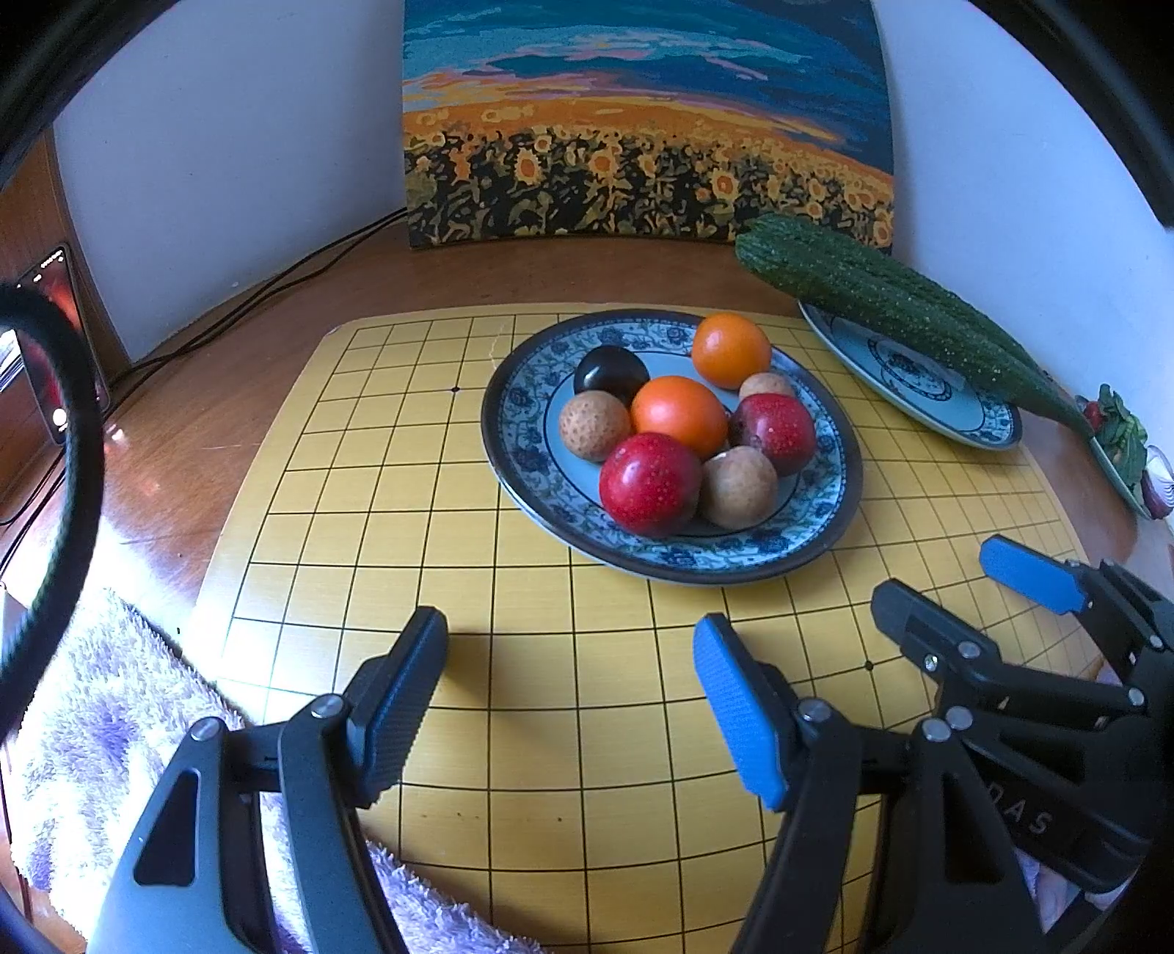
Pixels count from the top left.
the blue-rimmed plate at (552, 485) is the destination; in depth from the camera, the yellow grid board at (572, 796) goes farther
the blue-rimmed plate at (552, 485) is the destination; in depth from the camera, the sunflower painting goes closer
Distance to the camera of the fruit at (650, 481), compared with the sunflower painting: closer.
For the yellow grid board at (572, 796) versus the sunflower painting in the camera frame, the vertical direction is down.
Vertical direction of the fruit at (650, 481) from the sunflower painting in the frame: down
The blue-rimmed plate at (552, 485) is the target; the vertical direction the sunflower painting needs to travel in the image is down.
